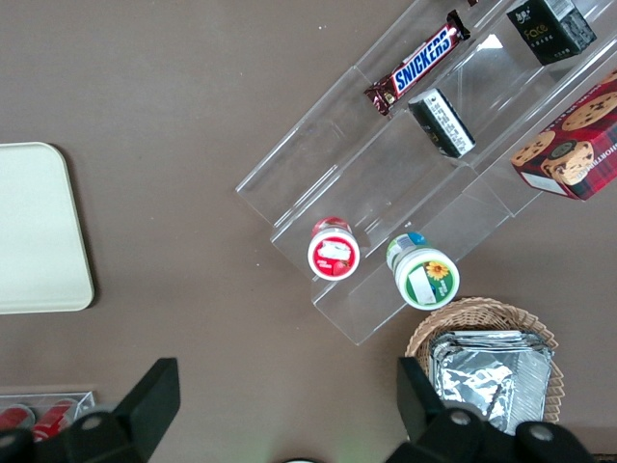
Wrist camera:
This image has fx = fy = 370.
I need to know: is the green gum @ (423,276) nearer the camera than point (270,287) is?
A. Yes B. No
A
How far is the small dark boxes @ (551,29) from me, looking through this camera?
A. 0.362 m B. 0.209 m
A
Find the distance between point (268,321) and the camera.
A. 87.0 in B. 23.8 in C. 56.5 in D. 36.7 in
B
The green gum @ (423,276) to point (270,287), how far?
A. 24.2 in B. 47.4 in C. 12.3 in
C
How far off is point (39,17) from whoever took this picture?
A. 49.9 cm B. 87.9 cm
A
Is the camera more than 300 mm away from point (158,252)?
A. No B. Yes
B
